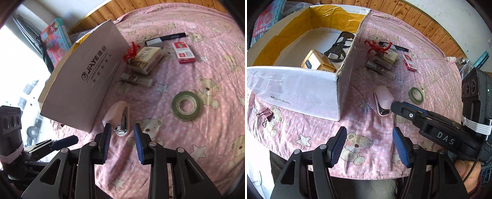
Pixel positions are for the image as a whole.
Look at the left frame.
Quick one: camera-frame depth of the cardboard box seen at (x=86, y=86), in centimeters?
18.4
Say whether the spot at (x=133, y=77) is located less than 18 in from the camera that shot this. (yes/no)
Yes.
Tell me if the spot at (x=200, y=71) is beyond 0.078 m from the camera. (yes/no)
Yes.
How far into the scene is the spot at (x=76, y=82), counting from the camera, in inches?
6.5
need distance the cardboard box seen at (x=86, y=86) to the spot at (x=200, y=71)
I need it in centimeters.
23.3
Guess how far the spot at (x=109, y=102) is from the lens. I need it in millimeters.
212
